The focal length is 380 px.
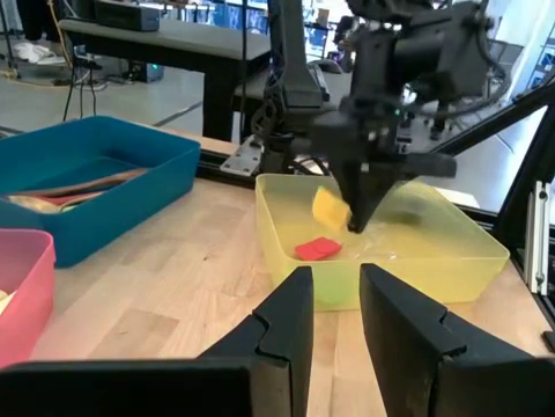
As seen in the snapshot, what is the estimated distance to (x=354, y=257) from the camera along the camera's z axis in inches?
17.80

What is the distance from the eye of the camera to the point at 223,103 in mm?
931

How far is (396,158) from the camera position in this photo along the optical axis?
1.191 feet

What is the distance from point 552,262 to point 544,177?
0.139 m

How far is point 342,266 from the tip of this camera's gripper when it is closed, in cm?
23.7

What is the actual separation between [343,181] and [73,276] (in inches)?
11.18

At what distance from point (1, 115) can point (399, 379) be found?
3786mm

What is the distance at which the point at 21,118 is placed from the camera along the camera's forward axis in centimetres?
306.2

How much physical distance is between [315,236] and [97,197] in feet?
0.833

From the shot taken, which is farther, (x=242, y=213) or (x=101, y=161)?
(x=101, y=161)

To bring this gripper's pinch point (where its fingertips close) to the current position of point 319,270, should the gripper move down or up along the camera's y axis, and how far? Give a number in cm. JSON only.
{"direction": "down", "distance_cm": 3.6}

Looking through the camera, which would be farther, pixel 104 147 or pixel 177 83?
pixel 177 83

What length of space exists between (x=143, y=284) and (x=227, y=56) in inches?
25.69

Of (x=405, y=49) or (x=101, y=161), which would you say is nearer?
(x=405, y=49)

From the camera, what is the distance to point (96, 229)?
0.389 metres

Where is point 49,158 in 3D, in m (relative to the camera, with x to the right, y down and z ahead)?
(-0.308, -0.068, 0.521)

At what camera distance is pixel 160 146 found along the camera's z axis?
1.842 ft

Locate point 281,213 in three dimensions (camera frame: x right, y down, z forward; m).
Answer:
(0.006, 0.007, 0.510)

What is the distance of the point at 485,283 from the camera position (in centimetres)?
38.8

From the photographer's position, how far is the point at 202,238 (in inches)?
17.83

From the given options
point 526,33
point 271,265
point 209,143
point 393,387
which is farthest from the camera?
point 526,33

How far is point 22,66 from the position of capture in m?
4.030

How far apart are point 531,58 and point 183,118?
12.550ft

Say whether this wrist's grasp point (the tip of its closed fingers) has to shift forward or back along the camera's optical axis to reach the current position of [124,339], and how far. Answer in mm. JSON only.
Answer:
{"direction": "forward", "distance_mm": 203}

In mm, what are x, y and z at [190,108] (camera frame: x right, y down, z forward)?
(-868, -999, 3801)

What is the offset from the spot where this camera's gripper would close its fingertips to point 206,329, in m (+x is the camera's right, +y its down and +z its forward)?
(-0.078, 0.086, 0.222)

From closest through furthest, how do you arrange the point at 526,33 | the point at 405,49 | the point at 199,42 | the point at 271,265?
the point at 405,49 → the point at 271,265 → the point at 199,42 → the point at 526,33
